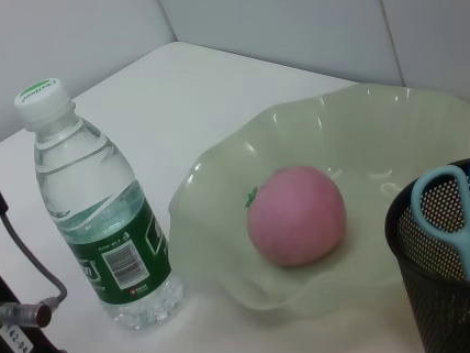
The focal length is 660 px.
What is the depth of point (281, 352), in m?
0.393
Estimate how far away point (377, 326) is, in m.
0.384
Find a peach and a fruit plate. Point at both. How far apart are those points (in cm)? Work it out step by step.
Peach: pixel (295, 216), depth ~ 41.9 cm
Fruit plate: pixel (436, 125), depth ~ 46.1 cm
Gap across the image ~ 11.8 cm
Depth gap = 46.1 - 41.9 = 4.2 cm
Distance = sqrt(gap across the image**2 + depth gap**2) = sqrt(11.8**2 + 4.2**2) = 12.5 cm
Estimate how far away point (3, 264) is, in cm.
59.4
